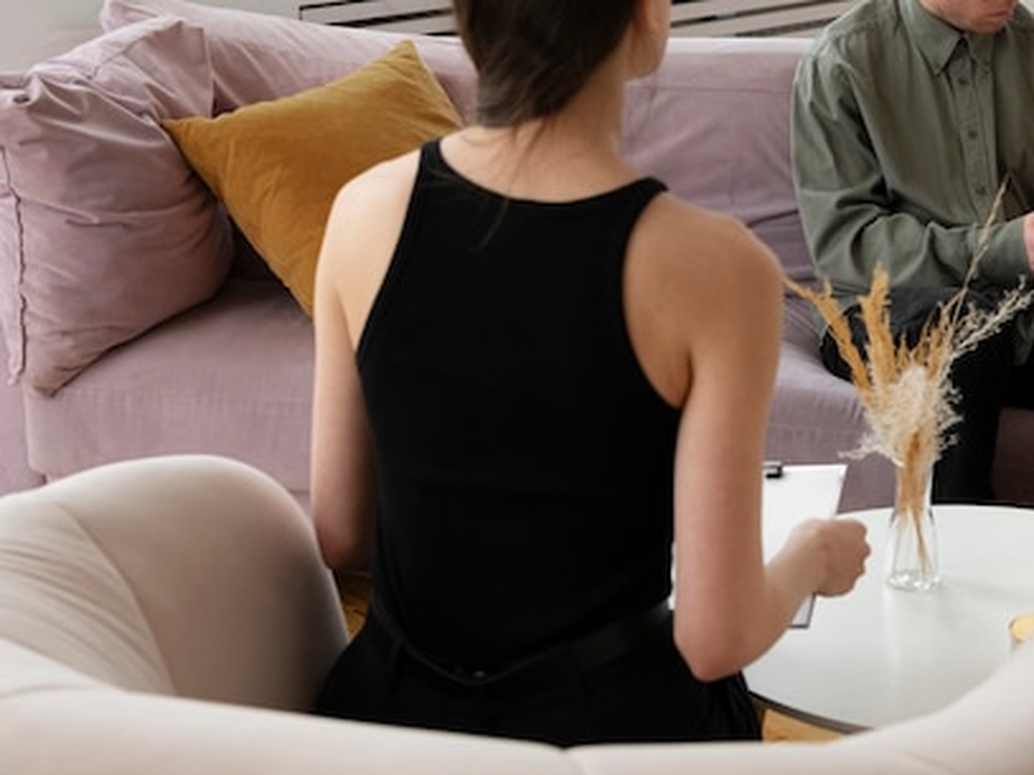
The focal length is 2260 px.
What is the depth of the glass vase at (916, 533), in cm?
233.2
